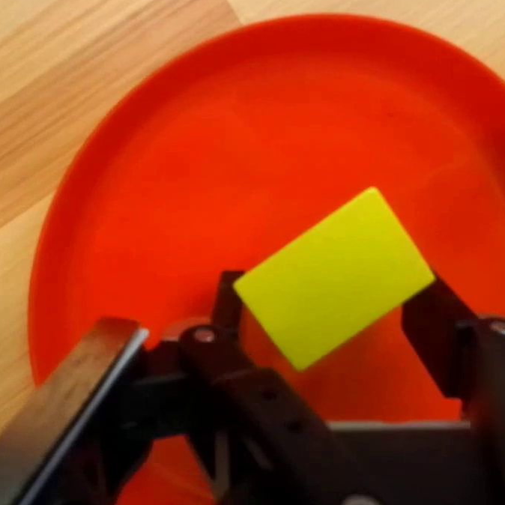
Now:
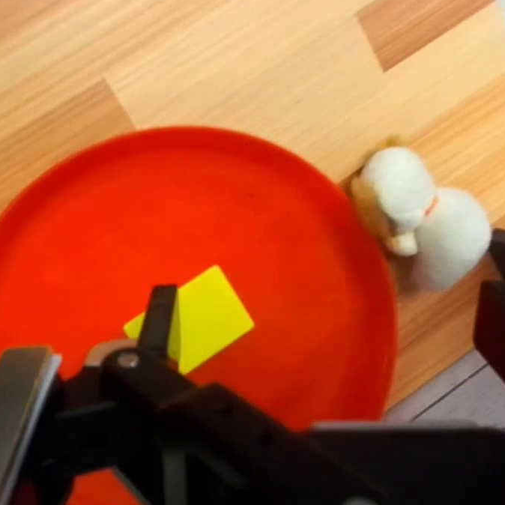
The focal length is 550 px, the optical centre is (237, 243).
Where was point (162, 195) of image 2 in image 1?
[282, 114]
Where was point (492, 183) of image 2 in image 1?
out of view
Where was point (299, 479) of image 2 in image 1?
on the gripper
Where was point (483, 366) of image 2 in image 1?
out of view
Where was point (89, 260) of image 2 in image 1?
[194, 199]
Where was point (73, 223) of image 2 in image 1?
[173, 152]
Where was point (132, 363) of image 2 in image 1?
on the gripper
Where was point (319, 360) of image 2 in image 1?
hidden
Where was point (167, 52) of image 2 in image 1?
out of view
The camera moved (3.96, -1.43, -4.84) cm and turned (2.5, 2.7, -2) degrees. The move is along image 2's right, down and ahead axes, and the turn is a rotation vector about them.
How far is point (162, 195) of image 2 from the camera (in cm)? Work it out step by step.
Match in image 1: (282, 114)
Lens distortion: small
Without the rotation = (282, 114) rotated by (-2.5, -2.7, 2) degrees = (260, 141)
Shift in x = 260 - 162 = 98 px
Pixels from centre = 260 - 237 = 23 px
Depth = (focal length × move right - pixels from centre × move ahead) / shift = (550 × 3.96 - 23 × (-4.84)) / 98 = (2178 - (-111.32)) / 98 = 2289.32 / 98 = 23.4 cm
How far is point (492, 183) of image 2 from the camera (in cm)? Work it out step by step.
Match in image 1: out of view, so can't triangulate
Depth by eye ≈ 26.6 cm
